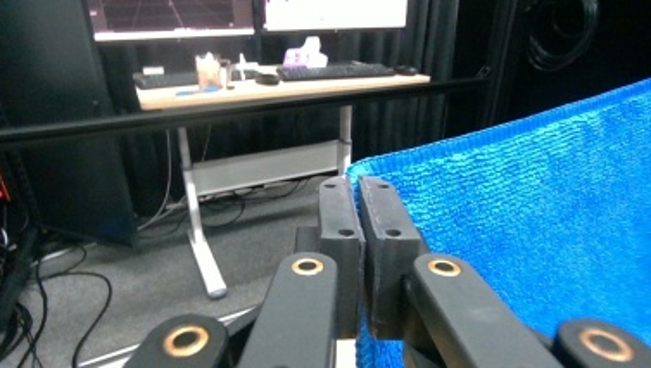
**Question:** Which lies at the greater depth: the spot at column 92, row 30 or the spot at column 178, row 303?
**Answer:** the spot at column 178, row 303

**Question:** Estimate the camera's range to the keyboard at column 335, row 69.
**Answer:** 1.43 metres

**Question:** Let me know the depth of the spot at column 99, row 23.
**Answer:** 1.17 metres

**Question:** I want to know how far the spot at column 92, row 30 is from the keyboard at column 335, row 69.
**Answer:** 0.81 metres

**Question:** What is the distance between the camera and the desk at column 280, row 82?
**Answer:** 1.28 metres

